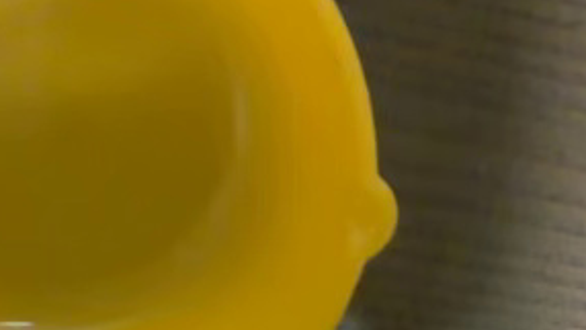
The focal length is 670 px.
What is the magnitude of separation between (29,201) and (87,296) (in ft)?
0.048

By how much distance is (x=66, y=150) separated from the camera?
0.083m

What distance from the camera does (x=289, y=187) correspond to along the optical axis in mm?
78

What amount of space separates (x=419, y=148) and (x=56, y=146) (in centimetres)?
5.0

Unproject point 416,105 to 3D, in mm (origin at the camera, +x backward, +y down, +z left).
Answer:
(-95, -8, -17)

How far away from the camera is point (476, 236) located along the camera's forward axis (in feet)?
0.333

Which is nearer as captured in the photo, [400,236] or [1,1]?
[1,1]

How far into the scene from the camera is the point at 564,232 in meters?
0.104

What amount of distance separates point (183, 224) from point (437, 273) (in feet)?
0.128

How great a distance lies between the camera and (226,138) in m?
0.086

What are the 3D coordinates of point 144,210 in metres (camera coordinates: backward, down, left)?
(-0.087, 0.006, 0.020)

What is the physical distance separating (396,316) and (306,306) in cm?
3.5

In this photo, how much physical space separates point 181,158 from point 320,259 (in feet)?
0.085

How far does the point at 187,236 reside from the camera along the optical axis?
0.088 metres

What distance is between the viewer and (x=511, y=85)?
0.097 metres

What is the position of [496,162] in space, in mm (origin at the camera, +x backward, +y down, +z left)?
(-100, 0, -29)

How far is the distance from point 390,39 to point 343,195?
1.24 inches

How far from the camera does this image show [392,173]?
3.81 inches

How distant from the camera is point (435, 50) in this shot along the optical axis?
0.094m

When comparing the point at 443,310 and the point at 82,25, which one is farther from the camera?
the point at 443,310

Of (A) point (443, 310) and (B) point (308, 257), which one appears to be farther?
(A) point (443, 310)
